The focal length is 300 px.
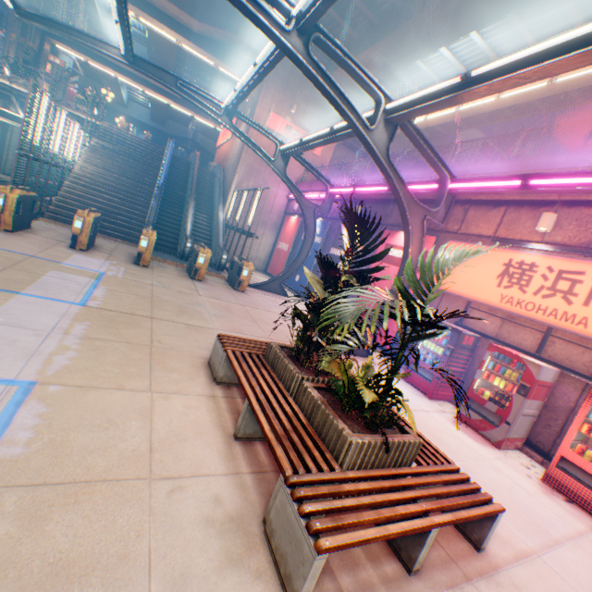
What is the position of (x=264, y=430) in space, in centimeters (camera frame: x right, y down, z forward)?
(-35, 147, 322)

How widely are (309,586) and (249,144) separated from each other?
14.1 meters

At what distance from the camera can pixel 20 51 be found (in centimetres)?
2466

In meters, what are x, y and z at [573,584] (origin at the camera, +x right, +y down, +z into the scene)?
(3.24, 3.37, 3.46)

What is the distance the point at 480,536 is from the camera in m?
3.44

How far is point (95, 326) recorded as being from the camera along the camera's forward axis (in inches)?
214

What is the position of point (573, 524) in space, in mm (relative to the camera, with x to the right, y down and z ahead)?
(4362, 3590, 4660)

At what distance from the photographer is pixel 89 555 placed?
2.12 meters

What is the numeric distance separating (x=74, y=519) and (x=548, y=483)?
7.53 meters

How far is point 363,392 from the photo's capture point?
10.4 ft

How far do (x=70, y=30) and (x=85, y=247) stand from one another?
7113 millimetres

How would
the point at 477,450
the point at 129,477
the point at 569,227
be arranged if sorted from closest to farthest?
the point at 129,477 → the point at 477,450 → the point at 569,227

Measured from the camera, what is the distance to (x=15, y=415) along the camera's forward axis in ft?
9.91

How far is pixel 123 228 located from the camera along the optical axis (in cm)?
1533

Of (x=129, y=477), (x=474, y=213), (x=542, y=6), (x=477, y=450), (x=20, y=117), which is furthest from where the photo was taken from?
(x=20, y=117)

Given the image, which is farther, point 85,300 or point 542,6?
point 542,6

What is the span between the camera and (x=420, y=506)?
9.50 feet

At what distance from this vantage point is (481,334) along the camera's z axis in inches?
322

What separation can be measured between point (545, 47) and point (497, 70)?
953 millimetres

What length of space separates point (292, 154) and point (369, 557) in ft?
43.7

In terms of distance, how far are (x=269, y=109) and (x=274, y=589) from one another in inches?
911

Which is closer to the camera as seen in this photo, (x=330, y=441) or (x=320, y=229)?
(x=330, y=441)

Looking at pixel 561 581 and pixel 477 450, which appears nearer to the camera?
pixel 561 581
